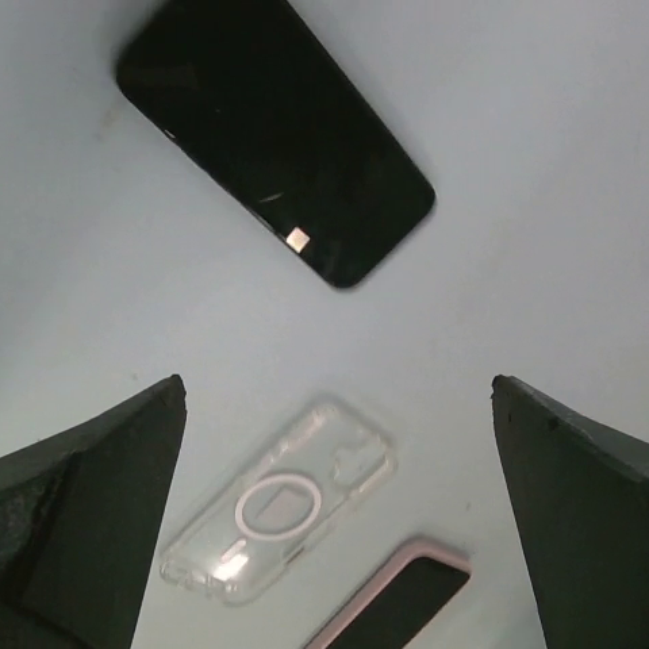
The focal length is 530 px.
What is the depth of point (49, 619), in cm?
8.2
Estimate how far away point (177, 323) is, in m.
0.259
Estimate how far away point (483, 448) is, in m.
0.364
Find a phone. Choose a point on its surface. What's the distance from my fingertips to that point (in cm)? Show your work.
Where the fingertips would meet: at (336, 391), depth ~ 14.9 cm
Phone: at (231, 75), depth ~ 21.3 cm
Forward = object depth - fingertip depth = 21.3 - 14.9 = 6.4 cm
Right of the fingertips ~ -4.3 cm
Down from the fingertips ~ -12.0 cm
Straight-line distance = sqrt(forward**2 + right**2 + down**2) = sqrt(6.4**2 + (-4.3)**2 + (-12.0)**2) = 14.3 cm
